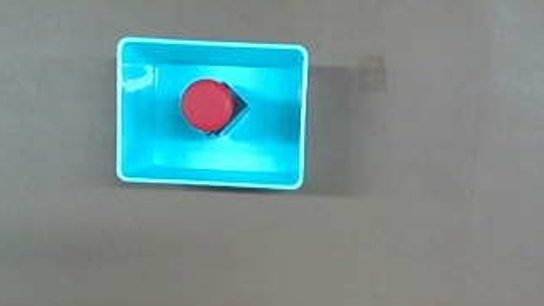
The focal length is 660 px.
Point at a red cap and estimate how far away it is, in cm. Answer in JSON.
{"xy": [208, 103], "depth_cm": 49.3}
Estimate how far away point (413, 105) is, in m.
0.566
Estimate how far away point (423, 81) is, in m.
0.562
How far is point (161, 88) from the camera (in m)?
0.567
